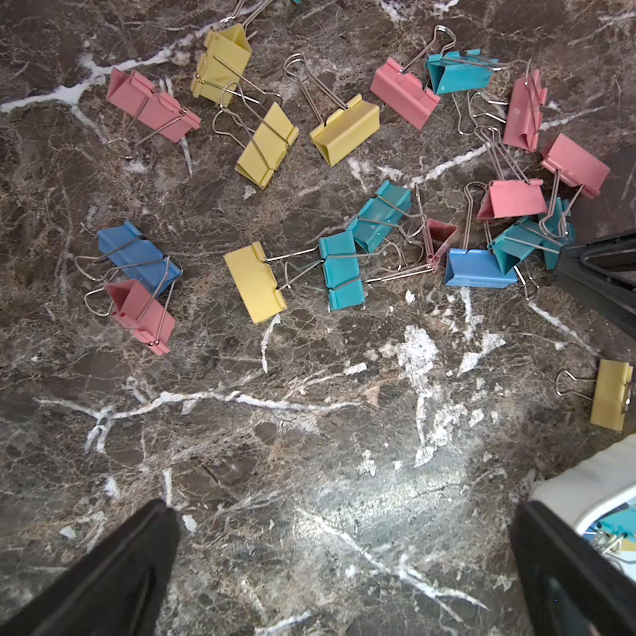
If you average the pixel positions of the blue binder clip at (459,71) and the pink clip at (583,170), is the result to the left or right of the blue binder clip at (459,71)?
=> right
Suppose a caption reads 'the teal binder clip at (385,208) appears on the right side of the pink clip at (583,170)'. Is the caption in error?
=> yes
If the image centre were the origin and the x-axis pointed right, would the blue binder clip at (459,71)'s x value be positive or negative?
=> positive
